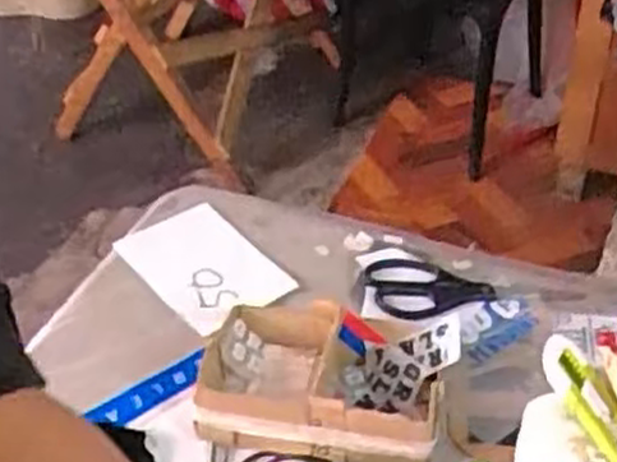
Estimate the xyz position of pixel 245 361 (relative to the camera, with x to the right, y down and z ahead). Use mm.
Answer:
(-50, 107, 818)

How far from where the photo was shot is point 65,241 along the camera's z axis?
225.1 centimetres

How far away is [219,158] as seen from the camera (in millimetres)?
2225

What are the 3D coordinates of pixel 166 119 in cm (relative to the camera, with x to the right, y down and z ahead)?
(-31.8, -25.4, 232.5)

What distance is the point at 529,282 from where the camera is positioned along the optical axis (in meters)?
0.894

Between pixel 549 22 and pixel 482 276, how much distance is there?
5.439ft

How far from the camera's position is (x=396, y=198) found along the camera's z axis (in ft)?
7.438

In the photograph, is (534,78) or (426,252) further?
(534,78)

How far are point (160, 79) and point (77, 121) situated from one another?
0.986 feet

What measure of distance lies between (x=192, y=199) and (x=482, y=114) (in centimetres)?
163.6

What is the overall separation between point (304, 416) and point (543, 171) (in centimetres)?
168.9

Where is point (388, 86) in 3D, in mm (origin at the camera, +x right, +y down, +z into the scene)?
(240, -428, 2921)

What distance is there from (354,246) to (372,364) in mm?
169

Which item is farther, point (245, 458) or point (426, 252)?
point (426, 252)

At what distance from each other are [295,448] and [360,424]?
0.058 m

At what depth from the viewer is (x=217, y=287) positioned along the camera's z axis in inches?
35.80

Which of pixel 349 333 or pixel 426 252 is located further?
pixel 426 252

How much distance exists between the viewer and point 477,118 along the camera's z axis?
2.569m

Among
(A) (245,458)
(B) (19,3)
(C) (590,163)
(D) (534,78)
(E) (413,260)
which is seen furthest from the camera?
(B) (19,3)

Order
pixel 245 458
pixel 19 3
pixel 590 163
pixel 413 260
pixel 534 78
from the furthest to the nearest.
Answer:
pixel 19 3 > pixel 534 78 > pixel 590 163 > pixel 413 260 > pixel 245 458

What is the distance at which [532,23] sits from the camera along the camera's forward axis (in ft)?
7.650

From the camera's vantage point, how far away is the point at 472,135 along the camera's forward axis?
2.564 m

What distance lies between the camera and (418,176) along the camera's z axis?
2.268m
